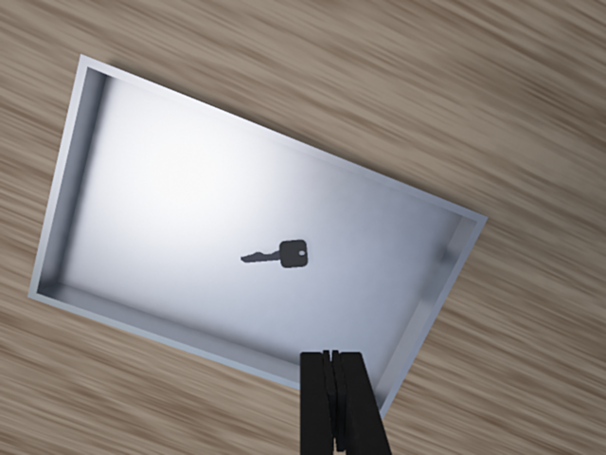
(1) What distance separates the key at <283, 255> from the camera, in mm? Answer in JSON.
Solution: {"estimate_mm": 245}
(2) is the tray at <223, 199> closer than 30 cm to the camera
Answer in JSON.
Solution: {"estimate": true}
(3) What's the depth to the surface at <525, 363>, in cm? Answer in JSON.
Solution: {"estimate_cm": 26.9}
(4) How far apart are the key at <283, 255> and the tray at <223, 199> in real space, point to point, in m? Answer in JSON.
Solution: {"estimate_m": 0.058}
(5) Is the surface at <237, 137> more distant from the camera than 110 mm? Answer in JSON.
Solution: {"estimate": true}
